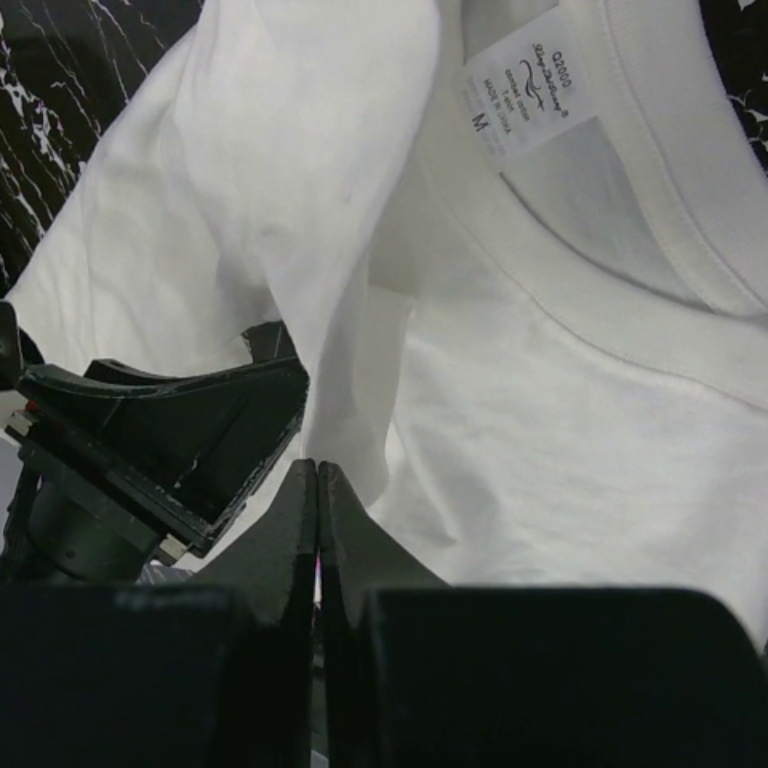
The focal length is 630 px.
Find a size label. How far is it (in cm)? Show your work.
Position in the image: (527, 95)
Edge pixels: (502, 40), (555, 137)
Size in pixels = √((555 - 502)² + (137 - 40)²) = 111 px
True size ≈ 2.9 cm
Depth = focal length · true size / size in pixels = 630 · 2.9 / 111 = 16.5 cm
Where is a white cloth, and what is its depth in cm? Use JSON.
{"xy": [586, 388], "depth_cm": 20.5}
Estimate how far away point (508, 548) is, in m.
0.271
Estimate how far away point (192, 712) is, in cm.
3.1
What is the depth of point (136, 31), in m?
0.292
